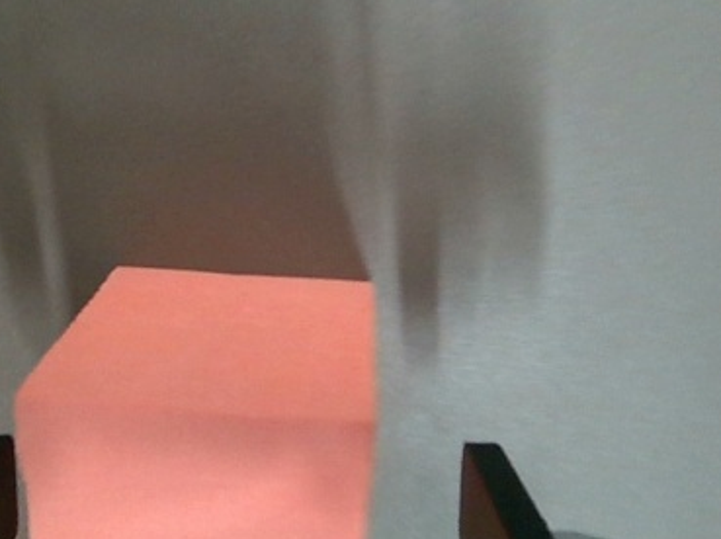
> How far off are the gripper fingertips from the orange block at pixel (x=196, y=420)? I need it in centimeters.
5.3
